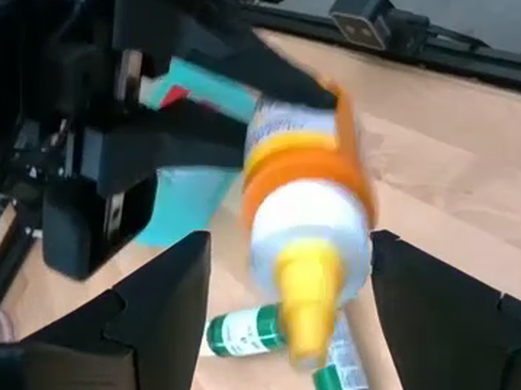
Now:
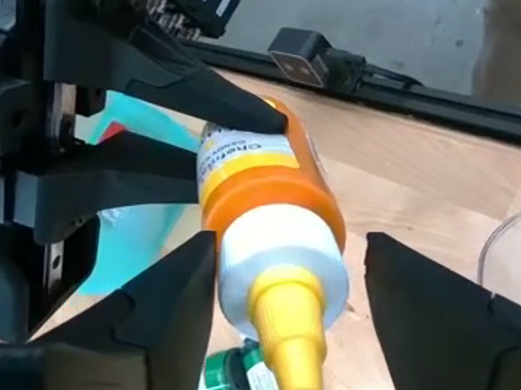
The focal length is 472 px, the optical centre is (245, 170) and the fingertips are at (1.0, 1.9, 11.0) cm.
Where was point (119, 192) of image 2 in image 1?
[175, 154]
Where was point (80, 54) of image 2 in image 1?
[147, 23]
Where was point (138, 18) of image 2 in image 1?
out of view
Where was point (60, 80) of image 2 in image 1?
[127, 46]
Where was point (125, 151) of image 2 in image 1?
[182, 117]
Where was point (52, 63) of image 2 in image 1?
[121, 30]
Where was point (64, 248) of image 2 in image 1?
[123, 202]
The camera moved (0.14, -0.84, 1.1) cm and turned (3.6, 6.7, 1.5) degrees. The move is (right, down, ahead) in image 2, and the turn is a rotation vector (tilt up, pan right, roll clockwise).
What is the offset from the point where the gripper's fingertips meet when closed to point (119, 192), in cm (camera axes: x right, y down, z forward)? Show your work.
In image 1: (175, 154)
Lens distortion: small
Without the rotation = (175, 154) rotated by (-3.6, -6.7, -1.5) degrees = (117, 186)
Disparity in y = 186 - 192 = -6 px, too small to triangulate
Depth ≈ 16.6 cm
Right of the camera = (x - centre x) · depth / focal length = (119 - 245) · 16.6 / 472 = -4.4 cm
Down from the camera = (y - centre y) · depth / focal length = (192 - 170) · 16.6 / 472 = 0.8 cm
Offset = (right, down, depth) - fingertips = (-4.4, 0.8, 16.6) - (1.0, 1.9, 11.0) = (-5.4, -1.1, 5.6) cm
Between the fingers? no
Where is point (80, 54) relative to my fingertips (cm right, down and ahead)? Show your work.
In image 1: (147, 23)
Lens distortion: small
Without the rotation = (147, 23) rotated by (-3.6, -6.7, -1.5) degrees = (86, 54)
Disparity in x = 86 - 80 = 6 px, too small to triangulate
Depth ≈ 14.3 cm
Right of the camera = (x - centre x) · depth / focal length = (80 - 245) · 14.3 / 472 = -5.0 cm
Down from the camera = (y - centre y) · depth / focal length = (54 - 170) · 14.3 / 472 = -3.5 cm
Offset = (right, down, depth) - fingertips = (-5.0, -3.5, 14.3) - (1.0, 1.9, 11.0) = (-6.0, -5.4, 3.3) cm
Between the fingers? no
